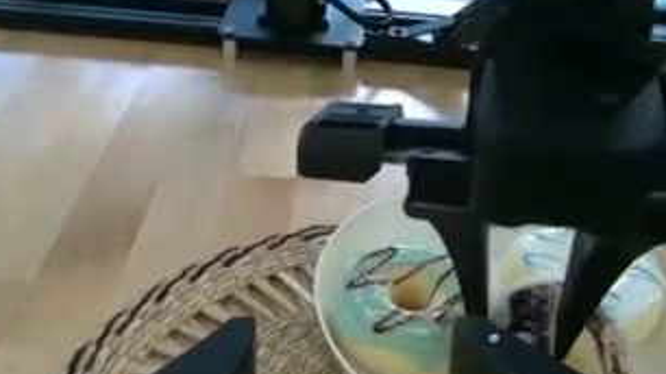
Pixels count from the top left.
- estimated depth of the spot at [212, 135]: 0.528 m
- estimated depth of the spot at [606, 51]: 0.224 m
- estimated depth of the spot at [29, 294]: 0.384 m
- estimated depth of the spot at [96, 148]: 0.502 m
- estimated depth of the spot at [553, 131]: 0.204 m
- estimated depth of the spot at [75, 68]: 0.593 m
